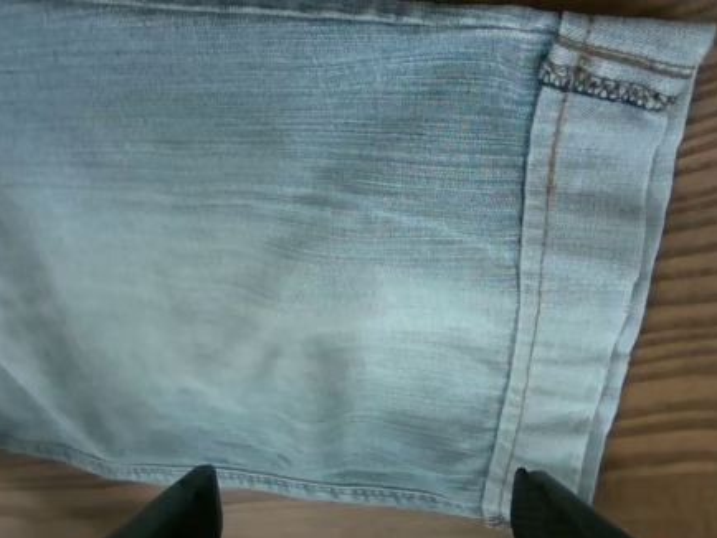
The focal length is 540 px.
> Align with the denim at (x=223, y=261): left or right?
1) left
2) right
1
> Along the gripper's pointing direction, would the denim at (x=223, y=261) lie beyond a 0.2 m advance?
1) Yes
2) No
2
